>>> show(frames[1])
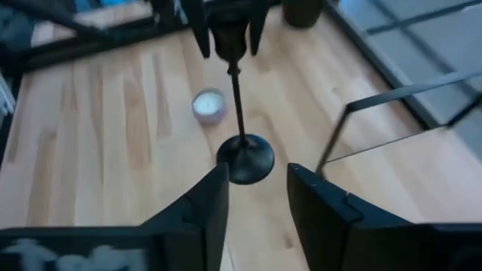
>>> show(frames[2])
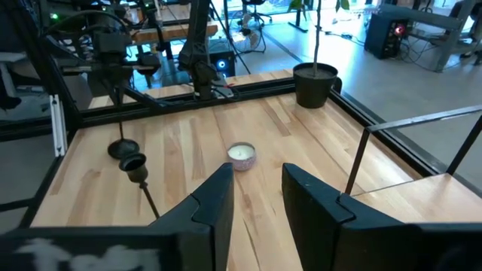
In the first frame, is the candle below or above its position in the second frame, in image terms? above
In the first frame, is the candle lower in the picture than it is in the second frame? no
